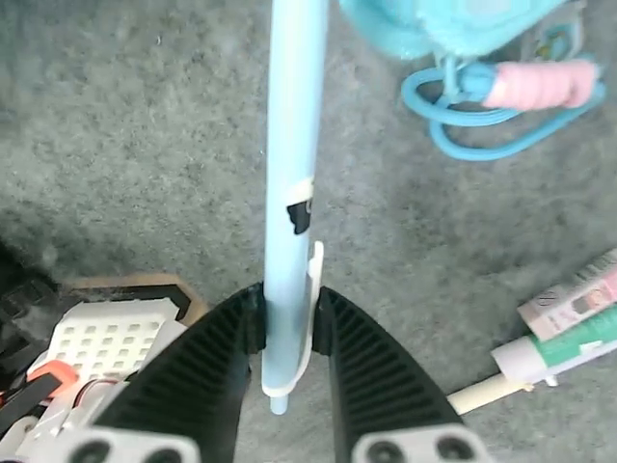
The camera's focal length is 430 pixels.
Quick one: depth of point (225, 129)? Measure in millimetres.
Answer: 199 millimetres
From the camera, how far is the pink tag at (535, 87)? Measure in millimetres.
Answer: 167 millimetres
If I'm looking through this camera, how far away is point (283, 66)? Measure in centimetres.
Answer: 9.7 centimetres
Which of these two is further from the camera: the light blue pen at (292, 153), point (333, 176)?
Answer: point (333, 176)
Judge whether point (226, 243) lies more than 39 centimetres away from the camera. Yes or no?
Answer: no
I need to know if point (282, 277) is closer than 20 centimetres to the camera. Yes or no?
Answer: yes
